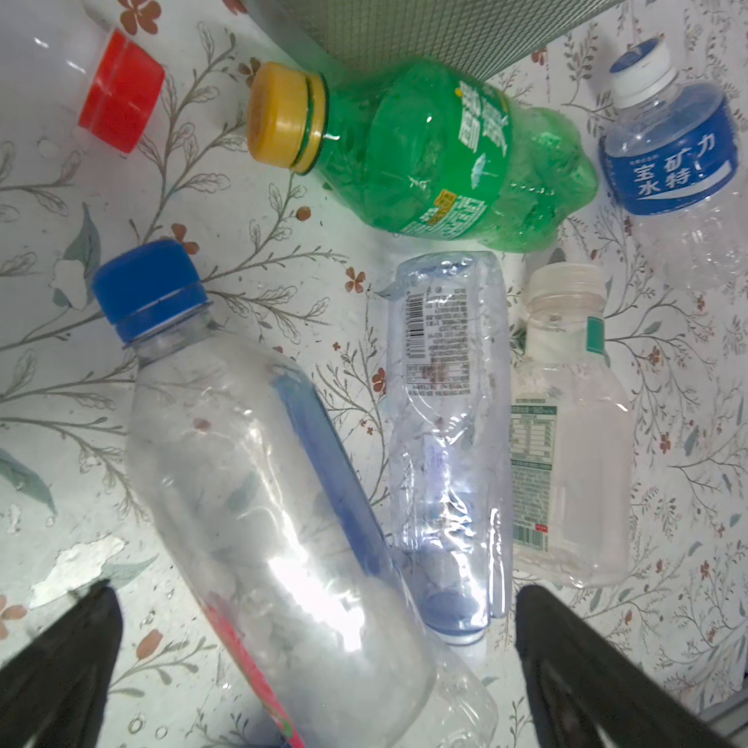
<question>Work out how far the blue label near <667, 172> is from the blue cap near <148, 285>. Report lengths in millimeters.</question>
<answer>I get 308 millimeters.</answer>
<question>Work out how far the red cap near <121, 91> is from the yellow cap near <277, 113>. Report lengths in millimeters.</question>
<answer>I get 48 millimeters.</answer>
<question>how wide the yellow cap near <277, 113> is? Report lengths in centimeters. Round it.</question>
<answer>3 centimeters or so.</answer>
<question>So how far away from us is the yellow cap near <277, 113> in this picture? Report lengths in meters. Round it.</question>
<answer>That's 0.14 meters.</answer>
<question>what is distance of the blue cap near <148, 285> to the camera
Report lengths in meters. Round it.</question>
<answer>Roughly 0.12 meters.</answer>
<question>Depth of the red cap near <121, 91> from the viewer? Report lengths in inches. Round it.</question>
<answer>It's 5 inches away.</answer>
